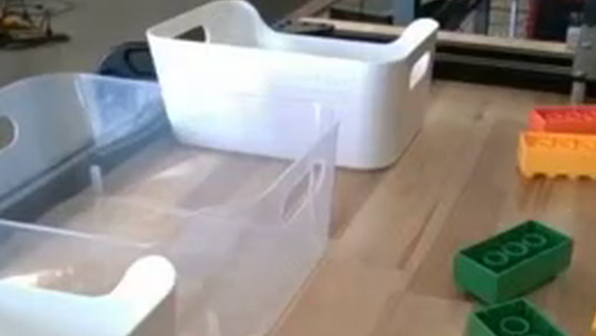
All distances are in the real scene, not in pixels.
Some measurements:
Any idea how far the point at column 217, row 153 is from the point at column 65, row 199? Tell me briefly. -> Best guess: 11.9 centimetres.
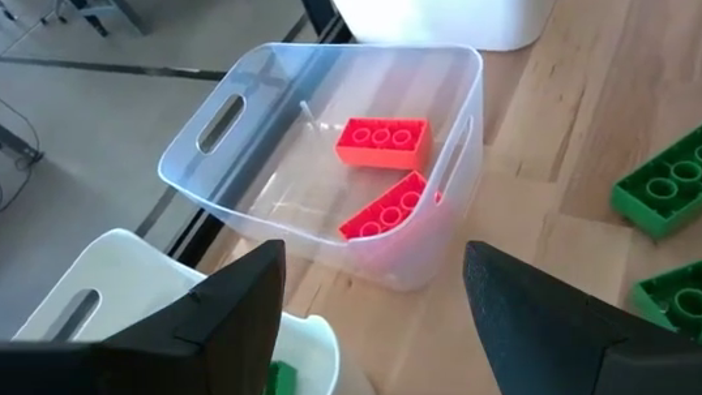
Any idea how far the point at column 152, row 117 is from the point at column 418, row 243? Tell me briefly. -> Best guess: 245.2 centimetres.
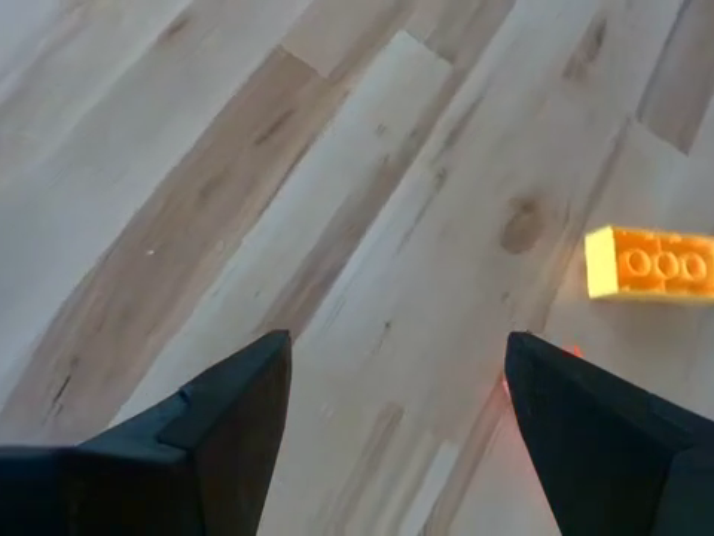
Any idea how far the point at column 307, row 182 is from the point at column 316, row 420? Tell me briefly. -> Best guess: 10.7 centimetres.
